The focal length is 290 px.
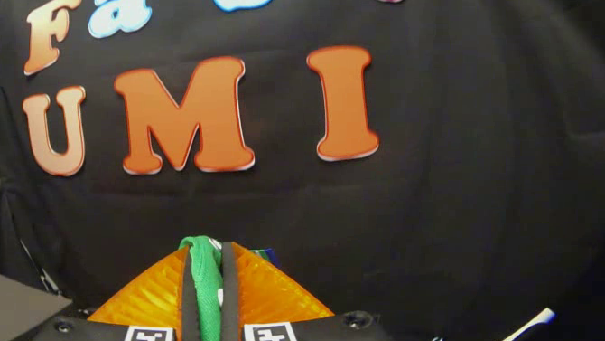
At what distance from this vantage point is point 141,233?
77.2 cm

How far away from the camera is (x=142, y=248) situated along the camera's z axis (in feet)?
2.573

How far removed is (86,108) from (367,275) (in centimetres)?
105.5

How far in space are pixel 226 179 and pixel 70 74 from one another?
2.115ft

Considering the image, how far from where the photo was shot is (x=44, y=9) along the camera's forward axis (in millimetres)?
590

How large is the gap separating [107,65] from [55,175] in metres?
0.480

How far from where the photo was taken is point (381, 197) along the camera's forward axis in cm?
78.9

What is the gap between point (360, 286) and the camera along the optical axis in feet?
2.785

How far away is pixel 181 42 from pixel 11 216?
1035mm

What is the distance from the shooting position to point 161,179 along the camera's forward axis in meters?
0.737

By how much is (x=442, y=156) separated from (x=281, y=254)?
0.555 meters

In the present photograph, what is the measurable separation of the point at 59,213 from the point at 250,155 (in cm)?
73.6

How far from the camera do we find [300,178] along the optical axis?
29.88 inches

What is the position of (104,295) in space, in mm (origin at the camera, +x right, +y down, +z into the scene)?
(-708, 630, 866)

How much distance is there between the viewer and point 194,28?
26.46 inches

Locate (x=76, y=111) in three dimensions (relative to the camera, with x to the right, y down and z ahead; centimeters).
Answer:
(-68.8, -18.8, 68.1)

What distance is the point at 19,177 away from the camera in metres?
0.710

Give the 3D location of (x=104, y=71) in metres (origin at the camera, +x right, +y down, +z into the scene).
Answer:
(-0.579, -0.331, 0.668)
